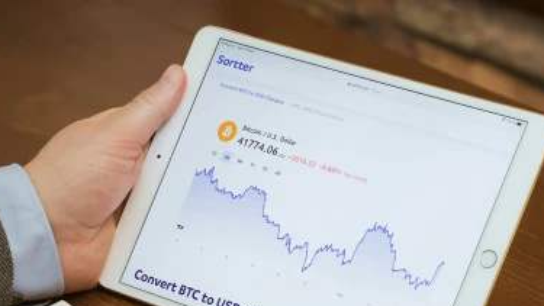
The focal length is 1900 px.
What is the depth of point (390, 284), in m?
1.193
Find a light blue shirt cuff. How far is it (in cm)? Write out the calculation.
Location: (26, 234)
Endpoints: (5, 166), (47, 298)
Size in pixels = sqrt((47 - 5)^2 + (298 - 166)^2) = 139 px
Physical size ≈ 9.2 cm
Depth = focal length * physical size / size in pixels = 1900 * 9.2 / 139 = 125.8 cm
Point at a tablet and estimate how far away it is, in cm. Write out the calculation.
Location: (327, 211)
Endpoints: (139, 180), (509, 237)
Size in pixels = sqrt((509 - 139)^2 + (237 - 180)^2) = 374 px
Physical size ≈ 24.0 cm
Depth = focal length * physical size / size in pixels = 1900 * 24.0 / 374 = 121.9 cm
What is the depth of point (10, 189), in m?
1.281
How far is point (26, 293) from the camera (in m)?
1.266
